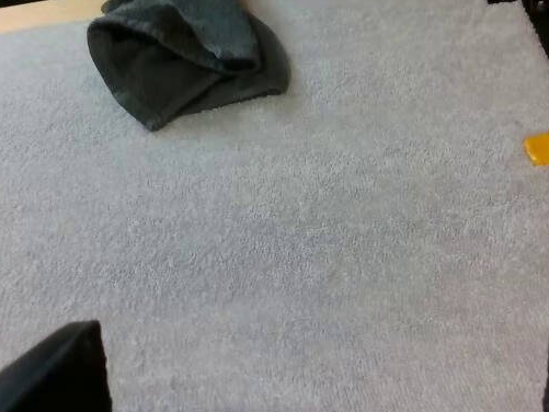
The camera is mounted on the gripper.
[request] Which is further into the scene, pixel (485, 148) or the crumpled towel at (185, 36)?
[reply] The crumpled towel at (185, 36).
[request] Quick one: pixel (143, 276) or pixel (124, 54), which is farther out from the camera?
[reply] Pixel (124, 54).
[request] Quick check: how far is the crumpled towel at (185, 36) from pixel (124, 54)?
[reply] 51 millimeters.
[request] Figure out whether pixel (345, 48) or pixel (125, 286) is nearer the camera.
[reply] Pixel (125, 286).
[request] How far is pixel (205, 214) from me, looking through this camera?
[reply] 461 millimeters.
